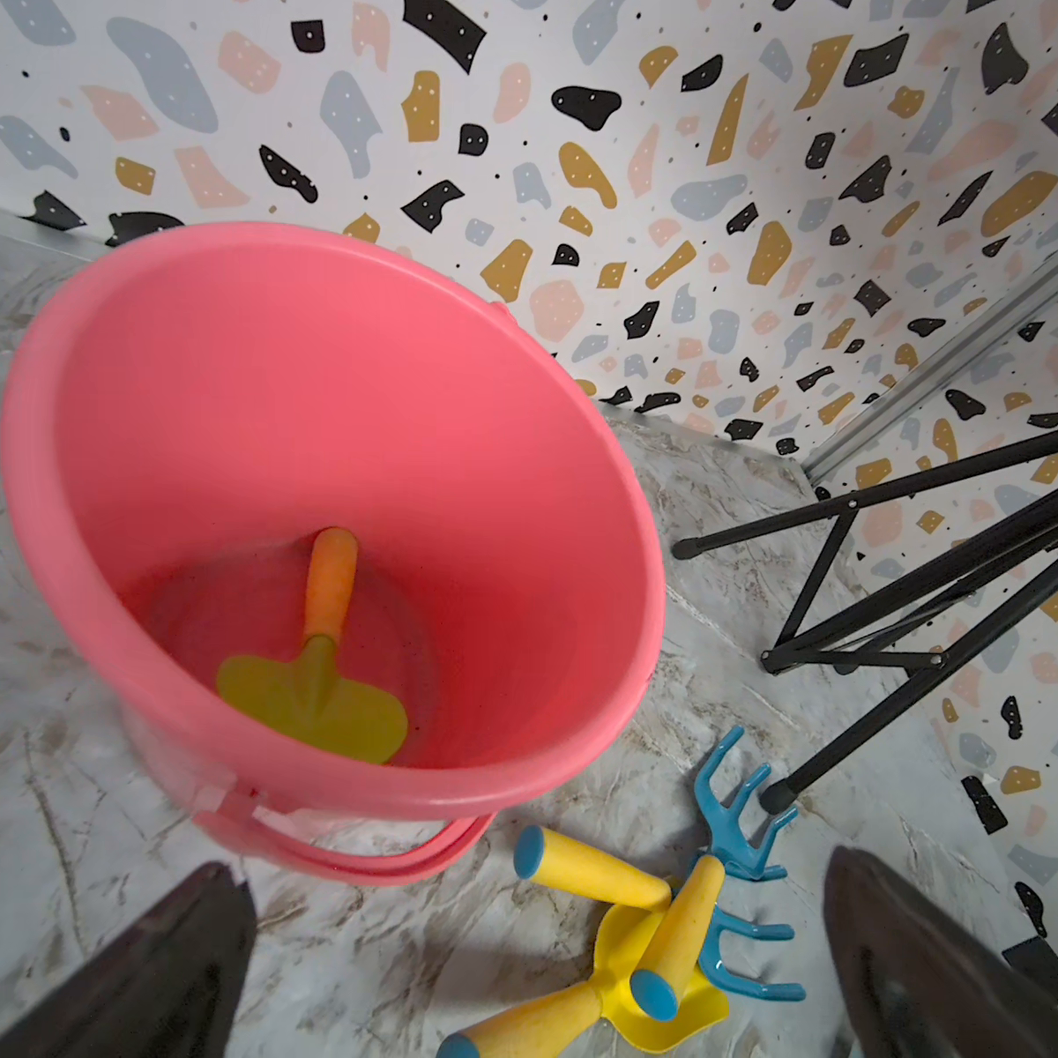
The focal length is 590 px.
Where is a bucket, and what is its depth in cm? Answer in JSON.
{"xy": [264, 383], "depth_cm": 25.4}
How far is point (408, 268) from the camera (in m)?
0.248
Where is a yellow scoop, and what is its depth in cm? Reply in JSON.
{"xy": [316, 707], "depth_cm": 23.9}
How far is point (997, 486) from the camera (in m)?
0.690
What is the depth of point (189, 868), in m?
0.257
